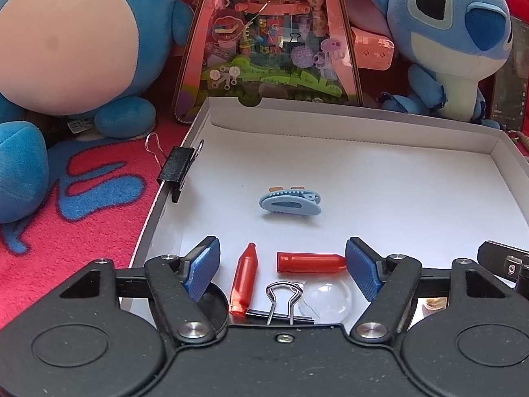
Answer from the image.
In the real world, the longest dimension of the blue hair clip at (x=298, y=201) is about 37 mm.
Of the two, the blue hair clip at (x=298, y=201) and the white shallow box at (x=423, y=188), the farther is the white shallow box.
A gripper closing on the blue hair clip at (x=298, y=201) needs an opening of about 17 mm.
